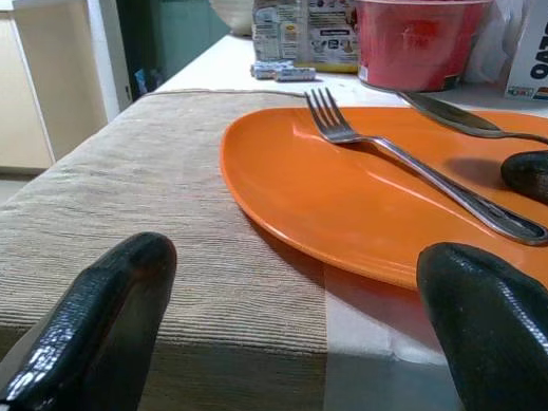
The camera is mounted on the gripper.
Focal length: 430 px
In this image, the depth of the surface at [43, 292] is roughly 16 centimeters.
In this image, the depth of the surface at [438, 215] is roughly 21 centimeters.
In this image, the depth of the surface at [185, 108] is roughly 37 centimeters.
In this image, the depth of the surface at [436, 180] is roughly 23 centimeters.
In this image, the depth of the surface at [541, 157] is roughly 22 centimeters.
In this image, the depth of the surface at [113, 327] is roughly 7 centimeters.
